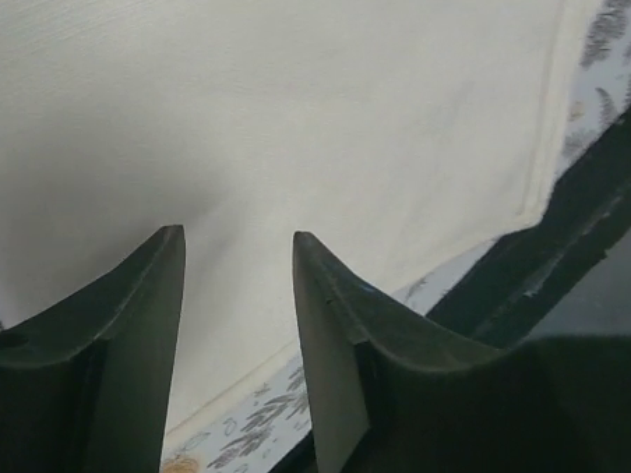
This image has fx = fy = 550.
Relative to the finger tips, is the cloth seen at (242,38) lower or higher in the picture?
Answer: Higher.
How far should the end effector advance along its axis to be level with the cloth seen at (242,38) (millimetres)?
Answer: 44 mm.
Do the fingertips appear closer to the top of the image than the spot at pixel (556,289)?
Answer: Yes.
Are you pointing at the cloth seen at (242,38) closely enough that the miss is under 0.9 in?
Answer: No.
